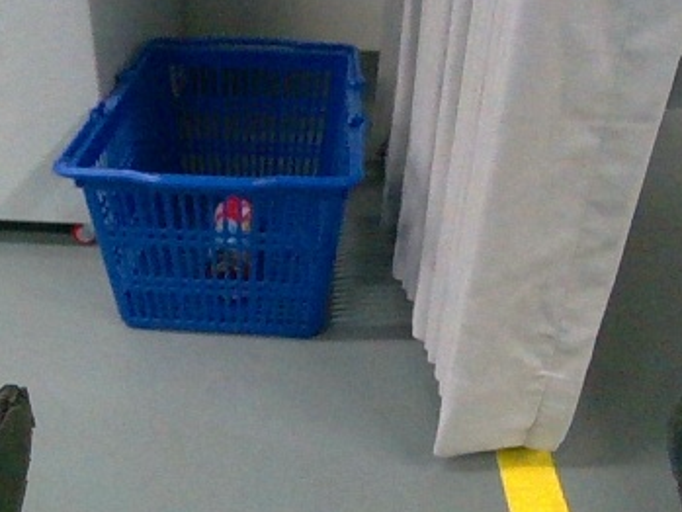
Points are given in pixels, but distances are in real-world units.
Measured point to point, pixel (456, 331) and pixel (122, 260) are 15.1 inches apart.
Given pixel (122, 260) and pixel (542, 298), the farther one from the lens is pixel (122, 260).
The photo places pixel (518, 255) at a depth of 25.3 inches.
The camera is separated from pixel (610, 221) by 24.8 inches.
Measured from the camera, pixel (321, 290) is 34.9 inches away.
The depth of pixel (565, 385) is 28.4 inches.
